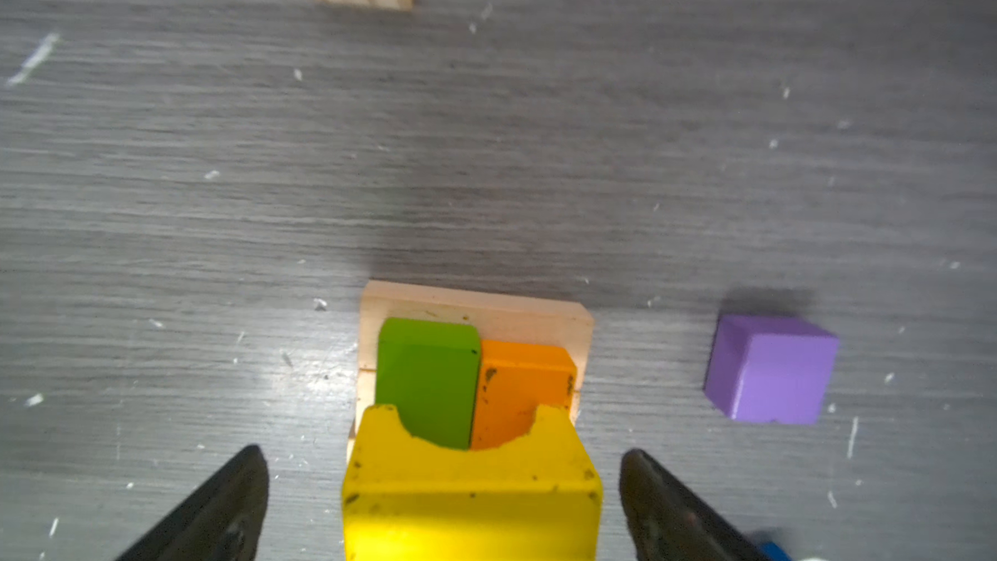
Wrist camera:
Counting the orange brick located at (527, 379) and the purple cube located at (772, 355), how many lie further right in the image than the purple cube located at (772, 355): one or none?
none
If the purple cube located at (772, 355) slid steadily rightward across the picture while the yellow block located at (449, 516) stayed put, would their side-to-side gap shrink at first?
no
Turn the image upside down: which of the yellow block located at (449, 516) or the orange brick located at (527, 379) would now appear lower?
the orange brick
